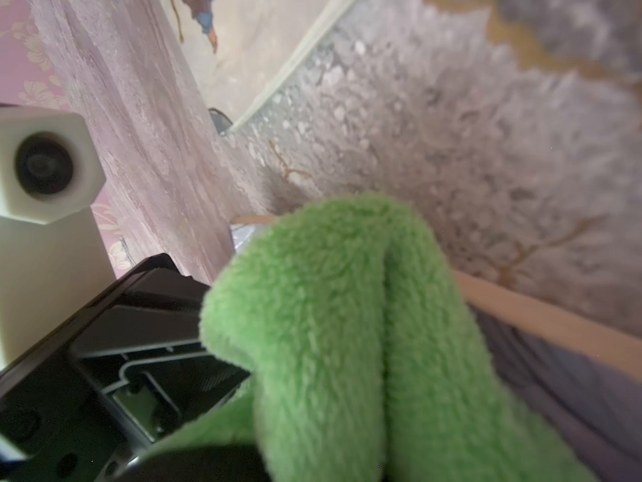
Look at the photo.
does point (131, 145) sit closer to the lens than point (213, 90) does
No
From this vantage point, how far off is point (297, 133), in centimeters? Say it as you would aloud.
Eight centimetres
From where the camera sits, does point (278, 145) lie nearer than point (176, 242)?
Yes
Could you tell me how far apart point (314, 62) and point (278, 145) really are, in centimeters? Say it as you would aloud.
Three centimetres
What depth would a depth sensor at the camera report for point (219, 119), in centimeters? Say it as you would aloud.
Eleven centimetres
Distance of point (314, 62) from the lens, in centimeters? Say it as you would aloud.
Seven centimetres
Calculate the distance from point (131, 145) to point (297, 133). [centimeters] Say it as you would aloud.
Nineteen centimetres
